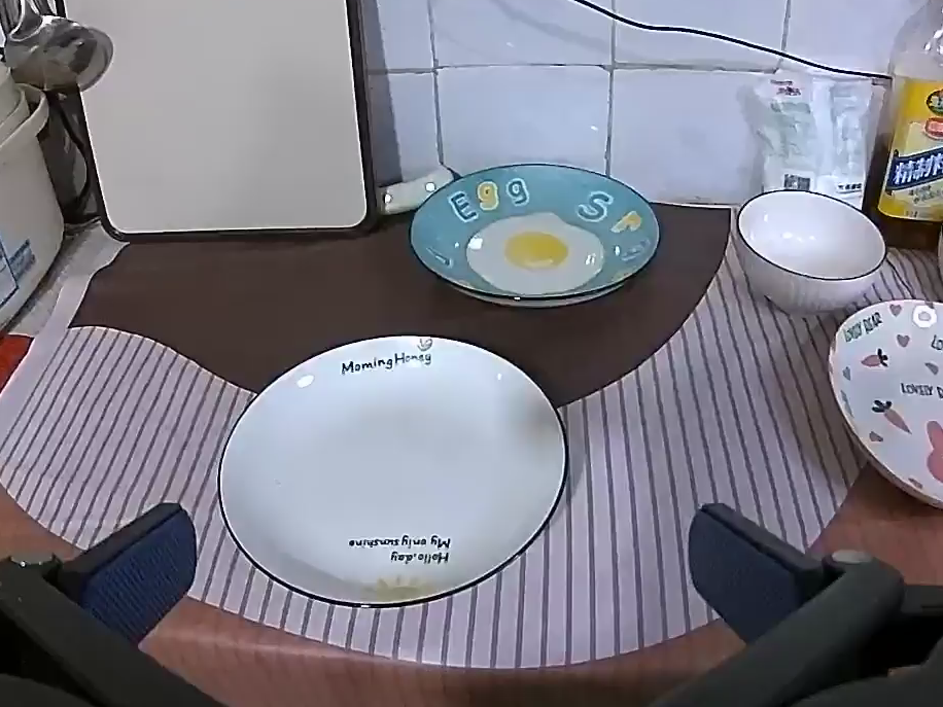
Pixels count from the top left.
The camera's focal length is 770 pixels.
As seen in the frame, should the egg plate at pixel (x=535, y=233) be carried up or down to reach the white plate at pixel (x=393, y=466)?
Answer:
down
if the fingers only open to 10 cm, is the white plate at pixel (x=393, y=466) narrow enough for them? True or false?
Answer:
false
Reply with right or left: which side of the white plate at pixel (x=393, y=466) is the egg plate at pixel (x=535, y=233) on in the image?
Answer:
right
